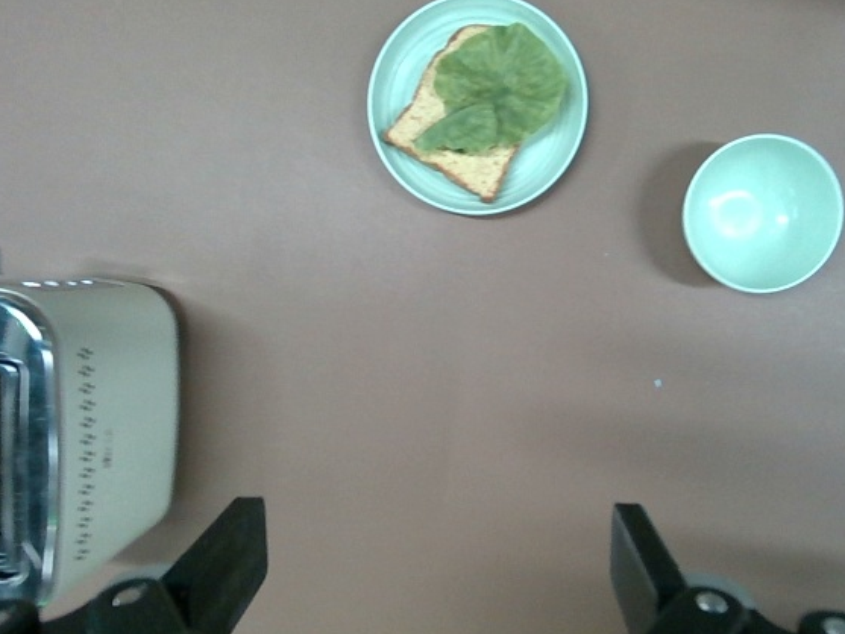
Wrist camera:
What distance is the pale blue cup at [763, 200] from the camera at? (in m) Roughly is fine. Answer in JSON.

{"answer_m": 0.55}

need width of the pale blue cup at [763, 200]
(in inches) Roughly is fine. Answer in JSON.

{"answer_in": 5}

